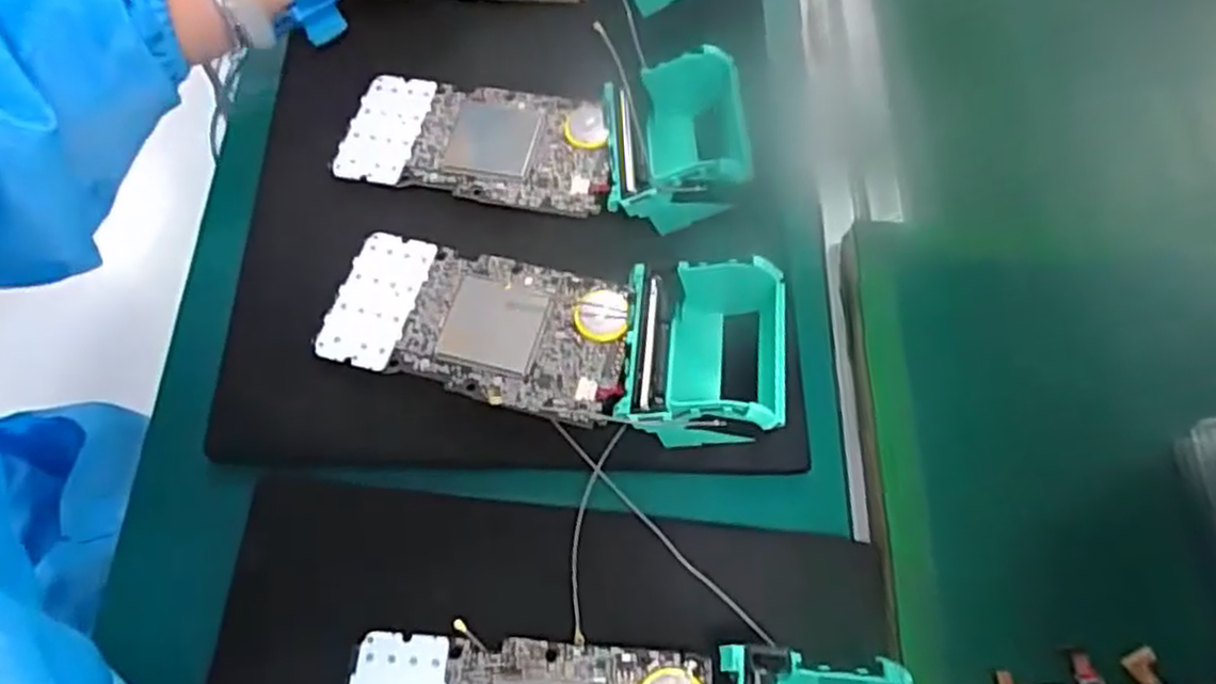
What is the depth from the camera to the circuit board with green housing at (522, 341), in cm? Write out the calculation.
Edges: (319, 329), (786, 362)
Real size across the view ≈ 19.2 cm
Size in pixels = √((786 − 319)² + (362 − 329)²) = 468 px
Focal length ≈ 780 px
Distance from the camera = focal length × real size ÷ size in pixels = 780 × 19.2 ÷ 468 = 32.0 cm
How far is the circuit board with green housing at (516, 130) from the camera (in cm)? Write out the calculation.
Edges: (330, 171), (749, 135)
Real size across the view ≈ 19.3 cm
Size in pixels = √((749 − 330)² + (171 − 135)²) = 421 px
Distance from the camera = focal length × real size ÷ size in pixels = 780 × 19.3 ÷ 421 = 35.8 cm
